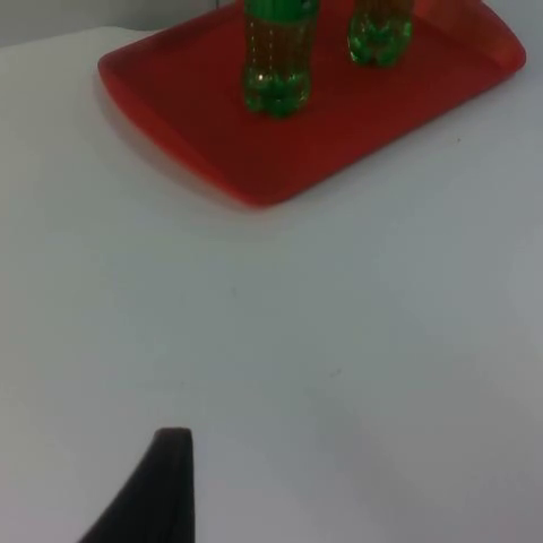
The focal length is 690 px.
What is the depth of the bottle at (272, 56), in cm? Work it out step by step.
True span: about 5.4 cm
Opposite edges: (246, 56), (308, 58)
Span in pixels = sqrt((308 - 246)^2 + (58 - 56)^2) = 62 px
Distance = focal length * true span / span in pixels = 690 * 5.4 / 62 = 60.1 cm
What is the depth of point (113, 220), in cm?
55.7
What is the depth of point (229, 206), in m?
0.57
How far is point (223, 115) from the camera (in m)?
0.64
